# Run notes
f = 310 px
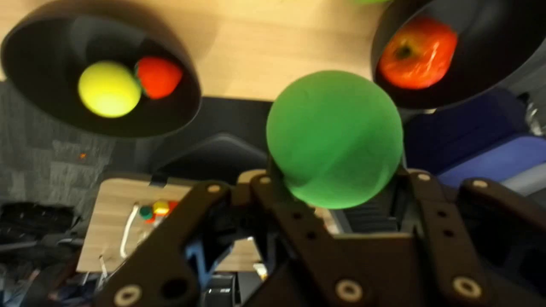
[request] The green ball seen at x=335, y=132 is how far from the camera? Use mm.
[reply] 129
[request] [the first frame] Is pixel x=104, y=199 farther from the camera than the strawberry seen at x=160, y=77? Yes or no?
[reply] yes
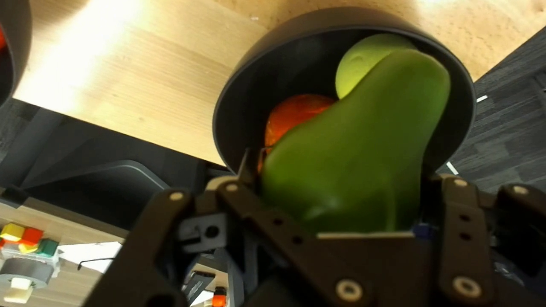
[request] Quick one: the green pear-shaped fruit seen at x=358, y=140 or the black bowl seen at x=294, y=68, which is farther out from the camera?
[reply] black bowl
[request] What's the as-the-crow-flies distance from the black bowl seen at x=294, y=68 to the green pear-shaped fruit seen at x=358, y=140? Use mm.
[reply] 132
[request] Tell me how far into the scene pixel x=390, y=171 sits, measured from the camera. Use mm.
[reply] 123
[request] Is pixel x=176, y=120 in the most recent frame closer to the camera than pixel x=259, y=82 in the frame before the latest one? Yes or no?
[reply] yes
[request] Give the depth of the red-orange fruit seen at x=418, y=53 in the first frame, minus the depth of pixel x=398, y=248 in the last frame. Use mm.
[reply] 244
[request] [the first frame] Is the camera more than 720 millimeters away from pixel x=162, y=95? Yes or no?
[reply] no
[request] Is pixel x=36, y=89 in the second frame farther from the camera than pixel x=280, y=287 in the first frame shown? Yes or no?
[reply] yes
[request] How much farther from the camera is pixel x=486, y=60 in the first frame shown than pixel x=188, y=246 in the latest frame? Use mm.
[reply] 255
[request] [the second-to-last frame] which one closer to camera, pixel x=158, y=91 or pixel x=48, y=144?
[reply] pixel x=158, y=91
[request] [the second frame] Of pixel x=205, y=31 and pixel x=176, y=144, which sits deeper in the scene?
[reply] pixel x=176, y=144
